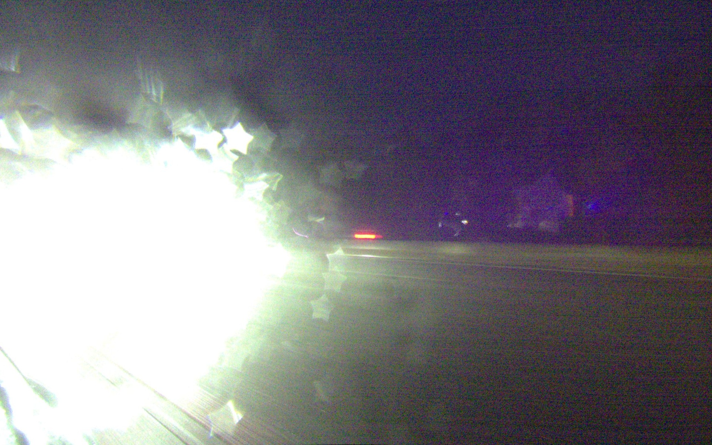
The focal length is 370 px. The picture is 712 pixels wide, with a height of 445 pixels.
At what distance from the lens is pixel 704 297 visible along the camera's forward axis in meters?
7.06

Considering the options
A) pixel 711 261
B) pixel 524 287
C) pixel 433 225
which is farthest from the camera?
pixel 433 225

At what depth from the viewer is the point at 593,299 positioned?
7.23 meters

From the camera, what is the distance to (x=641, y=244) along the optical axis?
10921mm

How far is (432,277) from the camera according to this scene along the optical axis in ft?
34.0

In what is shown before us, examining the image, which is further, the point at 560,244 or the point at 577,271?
the point at 560,244

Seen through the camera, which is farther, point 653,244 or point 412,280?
point 653,244

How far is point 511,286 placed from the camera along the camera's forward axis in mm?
8589

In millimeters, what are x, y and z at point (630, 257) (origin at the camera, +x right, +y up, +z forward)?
(8406, -1053, 11098)

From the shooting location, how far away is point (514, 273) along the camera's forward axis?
10.8 meters

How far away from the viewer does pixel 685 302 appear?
666cm

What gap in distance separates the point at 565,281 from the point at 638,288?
4.93 feet

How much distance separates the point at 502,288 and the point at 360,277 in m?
4.02

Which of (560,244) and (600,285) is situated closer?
(600,285)

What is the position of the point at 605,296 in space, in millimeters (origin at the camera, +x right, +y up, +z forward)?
(5071, -1454, 7362)

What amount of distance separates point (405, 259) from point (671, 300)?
32.5 feet

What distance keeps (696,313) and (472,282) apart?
4.28 metres

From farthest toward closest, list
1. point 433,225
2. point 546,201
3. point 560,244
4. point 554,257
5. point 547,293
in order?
point 433,225 → point 546,201 → point 560,244 → point 554,257 → point 547,293

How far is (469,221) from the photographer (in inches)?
2452

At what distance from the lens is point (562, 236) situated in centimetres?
1221

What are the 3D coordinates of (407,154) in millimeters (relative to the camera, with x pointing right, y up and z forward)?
(9822, 11225, 63802)

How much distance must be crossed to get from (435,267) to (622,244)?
7013 mm

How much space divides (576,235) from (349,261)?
27.4ft
